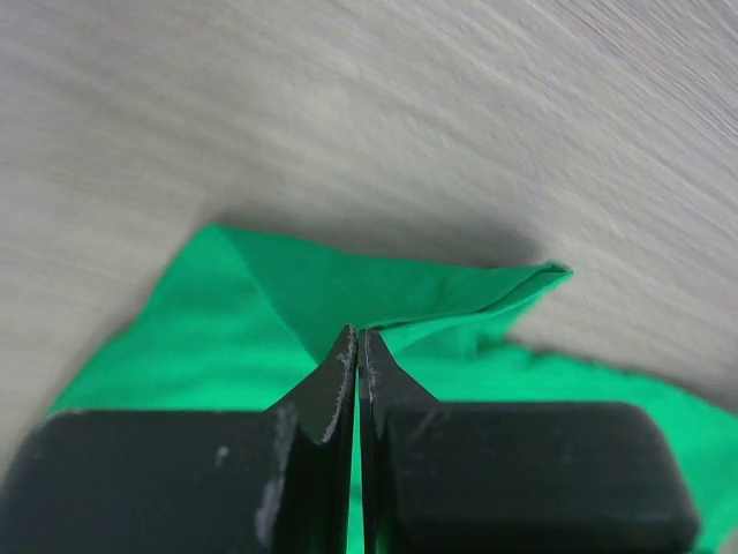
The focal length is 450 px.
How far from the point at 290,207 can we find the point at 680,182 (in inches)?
10.54

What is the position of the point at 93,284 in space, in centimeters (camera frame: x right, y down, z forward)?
(-12.5, 0.2, 20.4)

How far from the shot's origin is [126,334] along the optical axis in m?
0.213

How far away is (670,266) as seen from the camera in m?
0.326

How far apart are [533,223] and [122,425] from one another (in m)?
0.272

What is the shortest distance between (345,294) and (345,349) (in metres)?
0.116

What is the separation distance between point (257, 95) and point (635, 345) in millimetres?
313

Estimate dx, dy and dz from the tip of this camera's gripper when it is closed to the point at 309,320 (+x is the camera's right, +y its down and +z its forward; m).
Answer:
(-0.027, 0.002, 0.079)

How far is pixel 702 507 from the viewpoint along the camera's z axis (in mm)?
428

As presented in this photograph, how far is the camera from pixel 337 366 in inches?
4.16

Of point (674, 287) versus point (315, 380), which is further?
point (674, 287)

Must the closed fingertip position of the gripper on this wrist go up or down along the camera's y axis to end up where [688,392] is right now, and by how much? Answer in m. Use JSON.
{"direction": "down", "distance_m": 0.077}

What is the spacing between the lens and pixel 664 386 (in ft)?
1.155

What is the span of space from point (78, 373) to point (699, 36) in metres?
0.401

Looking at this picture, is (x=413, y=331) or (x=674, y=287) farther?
(x=674, y=287)

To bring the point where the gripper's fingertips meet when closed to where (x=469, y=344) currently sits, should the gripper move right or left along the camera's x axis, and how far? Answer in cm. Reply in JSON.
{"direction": "right", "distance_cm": 6.4}

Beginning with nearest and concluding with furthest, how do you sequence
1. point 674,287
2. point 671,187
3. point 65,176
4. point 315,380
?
point 315,380, point 65,176, point 671,187, point 674,287

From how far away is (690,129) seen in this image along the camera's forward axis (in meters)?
0.297

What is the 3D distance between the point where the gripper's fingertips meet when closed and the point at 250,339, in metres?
0.098

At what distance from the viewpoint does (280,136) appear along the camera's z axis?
0.698 feet

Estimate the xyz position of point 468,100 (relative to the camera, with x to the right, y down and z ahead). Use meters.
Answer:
(0.052, -0.095, 0.239)

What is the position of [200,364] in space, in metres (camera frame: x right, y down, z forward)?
(-0.085, 0.042, 0.225)

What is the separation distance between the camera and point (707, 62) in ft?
0.943

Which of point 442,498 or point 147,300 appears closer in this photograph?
point 442,498

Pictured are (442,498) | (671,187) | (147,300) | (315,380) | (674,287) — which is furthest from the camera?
(674,287)

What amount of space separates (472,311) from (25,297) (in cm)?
21.2

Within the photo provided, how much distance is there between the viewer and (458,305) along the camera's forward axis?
25.0cm
